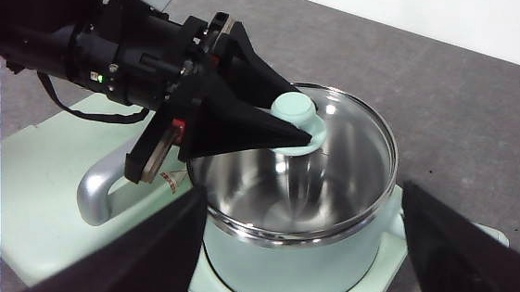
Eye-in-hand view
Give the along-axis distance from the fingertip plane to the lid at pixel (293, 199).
Around 202 millimeters.
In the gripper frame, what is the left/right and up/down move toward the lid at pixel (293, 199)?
Left by 10 millimeters, then down by 143 millimeters.
